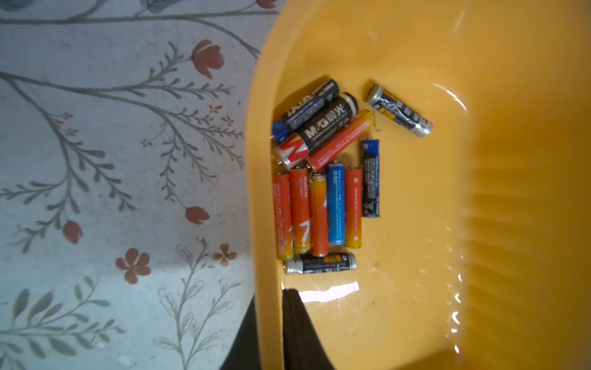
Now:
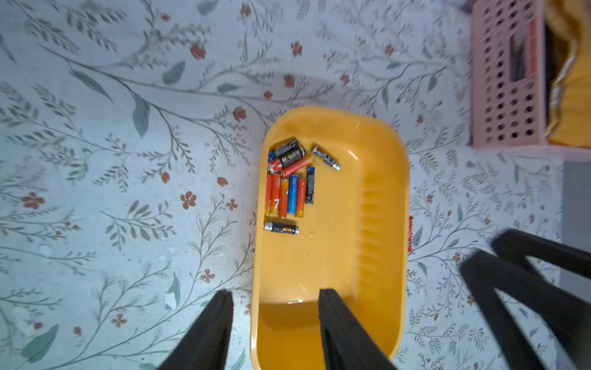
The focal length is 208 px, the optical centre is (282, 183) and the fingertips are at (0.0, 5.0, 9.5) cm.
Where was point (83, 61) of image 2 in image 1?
out of view
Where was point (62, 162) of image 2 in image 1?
out of view
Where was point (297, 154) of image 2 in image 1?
[340, 115]
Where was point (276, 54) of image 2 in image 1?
out of view
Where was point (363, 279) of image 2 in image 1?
[474, 328]
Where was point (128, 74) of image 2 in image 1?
out of view
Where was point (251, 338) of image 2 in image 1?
out of view
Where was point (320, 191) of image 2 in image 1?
[387, 185]
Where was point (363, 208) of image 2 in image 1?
[474, 203]
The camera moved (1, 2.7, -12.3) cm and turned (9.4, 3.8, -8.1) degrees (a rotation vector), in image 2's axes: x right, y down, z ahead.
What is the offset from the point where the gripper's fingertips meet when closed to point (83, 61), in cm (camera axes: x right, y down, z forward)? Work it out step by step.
In image 1: out of view, so can't triangulate
Estimated depth ≈ 19.1 cm
Right of the camera ≈ -18.3 cm
Down from the camera ≈ -10.6 cm
From the fingertips = (right, down, depth) - fingertips = (-18.3, -10.6, 19.1) - (0.0, 5.0, 9.5) = (-18.3, -15.6, 9.6) cm
Between the fingers? no
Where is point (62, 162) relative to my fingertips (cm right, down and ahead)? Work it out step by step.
In image 1: out of view, so can't triangulate
Estimated depth ≈ 18.6 cm
Right of the camera = (x - centre x) * depth / focal length = (62 - 282) * 18.6 / 208 = -19.7 cm
Down from the camera = (y - centre y) * depth / focal length = (162 - 183) * 18.6 / 208 = -1.9 cm
From the fingertips = (right, down, depth) - fingertips = (-19.7, -1.9, 18.6) - (0.0, 5.0, 9.5) = (-19.7, -6.9, 9.1) cm
Between the fingers? no
